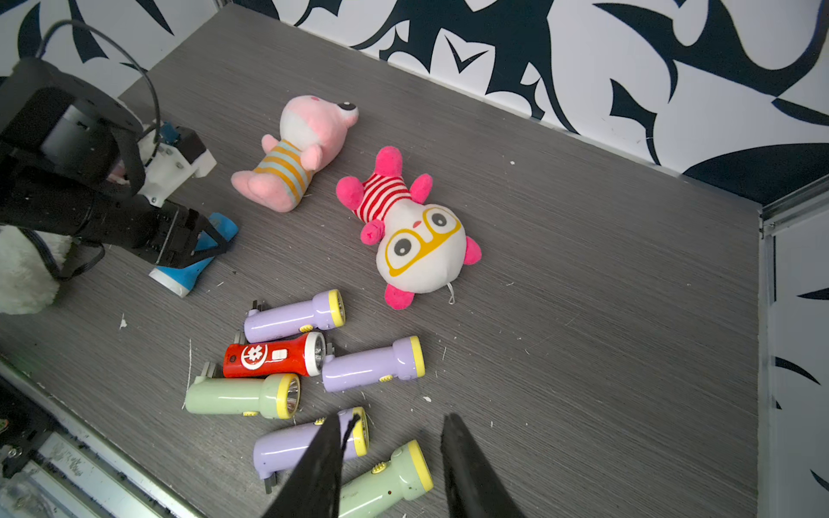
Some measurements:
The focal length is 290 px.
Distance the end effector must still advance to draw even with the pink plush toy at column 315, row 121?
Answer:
38.4 cm
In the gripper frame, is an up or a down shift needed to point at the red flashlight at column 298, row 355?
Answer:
down
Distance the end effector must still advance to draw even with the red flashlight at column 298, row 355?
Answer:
19.2 cm
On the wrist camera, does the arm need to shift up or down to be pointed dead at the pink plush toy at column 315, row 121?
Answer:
up
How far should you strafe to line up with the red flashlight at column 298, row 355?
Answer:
left 11.9 cm
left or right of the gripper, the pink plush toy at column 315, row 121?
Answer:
left
